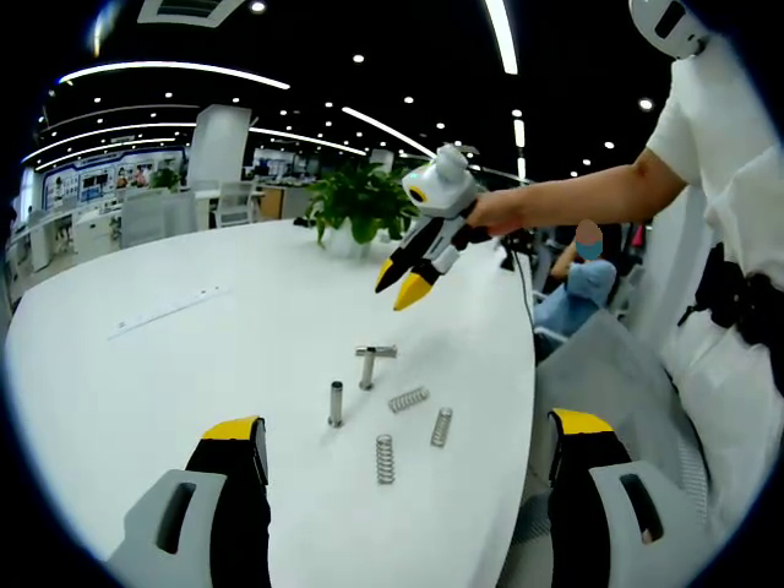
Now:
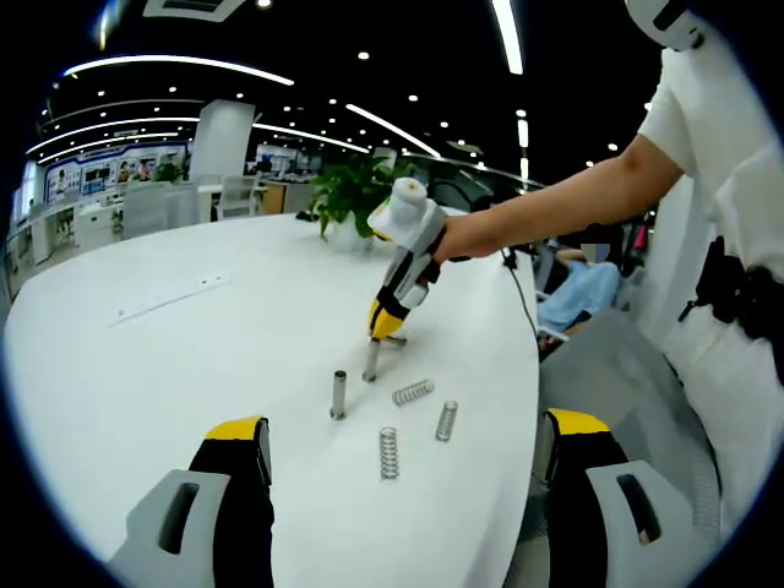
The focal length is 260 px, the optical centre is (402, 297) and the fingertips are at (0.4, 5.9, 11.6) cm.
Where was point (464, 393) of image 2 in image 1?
[460, 399]
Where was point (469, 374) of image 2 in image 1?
[466, 378]
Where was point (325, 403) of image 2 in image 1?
[322, 412]
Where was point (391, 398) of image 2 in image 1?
[387, 406]
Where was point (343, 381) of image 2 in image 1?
[340, 391]
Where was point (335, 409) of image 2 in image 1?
[332, 418]
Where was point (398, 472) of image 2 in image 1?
[394, 478]
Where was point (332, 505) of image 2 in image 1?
[330, 509]
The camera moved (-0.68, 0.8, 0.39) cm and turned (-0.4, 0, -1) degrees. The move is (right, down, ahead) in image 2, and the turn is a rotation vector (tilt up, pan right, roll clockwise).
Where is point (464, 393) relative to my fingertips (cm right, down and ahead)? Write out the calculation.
Same point in image 1: (460, 399)
Lens distortion: small
With the camera's turn undone = (460, 399) rotated by (0.4, 0, 1) degrees = (458, 398)
Shift in x = 458 − 464 = -6 px, too small to triangulate
Depth ≈ 31.5 cm
Right of the camera ≈ 8.2 cm
Down from the camera ≈ 12.6 cm
From the fingertips = (right, down, depth) − fingertips = (8.2, 12.6, 31.5) − (0.4, 5.9, 11.6) = (7.8, 6.7, 19.9) cm
If I closed now, would that point be between the fingertips? no
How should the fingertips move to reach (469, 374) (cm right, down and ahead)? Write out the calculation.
Same point in image 1: (466, 378)
Lens distortion: small
With the camera's turn undone = (466, 378) rotated by (0.4, 0, 1) degrees = (464, 377)
Shift in x = 464 − 469 = -5 px, too small to triangulate
Depth ≈ 35.4 cm
Right of the camera ≈ 9.7 cm
Down from the camera ≈ 11.1 cm
From the fingertips = (right, down, depth) − fingertips = (9.7, 11.1, 35.4) − (0.4, 5.9, 11.6) = (9.3, 5.2, 23.8) cm
If I closed now, would that point be between the fingertips? no
